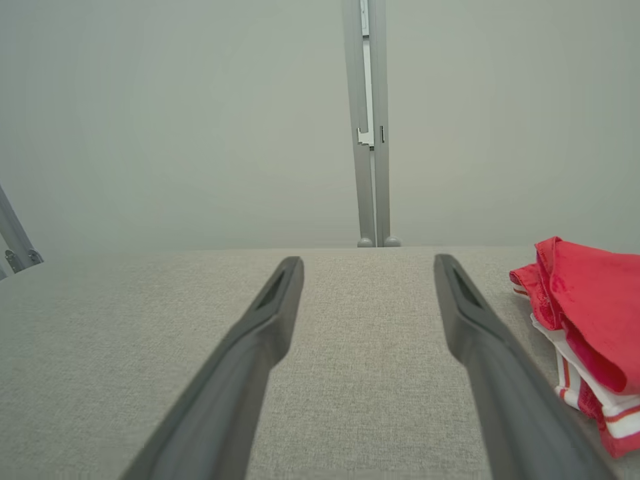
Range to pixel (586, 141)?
roughly 0.601 metres
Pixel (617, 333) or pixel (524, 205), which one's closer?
pixel (617, 333)
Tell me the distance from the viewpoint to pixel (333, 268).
roughly 0.440 metres
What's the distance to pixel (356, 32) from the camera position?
roughly 0.610 metres
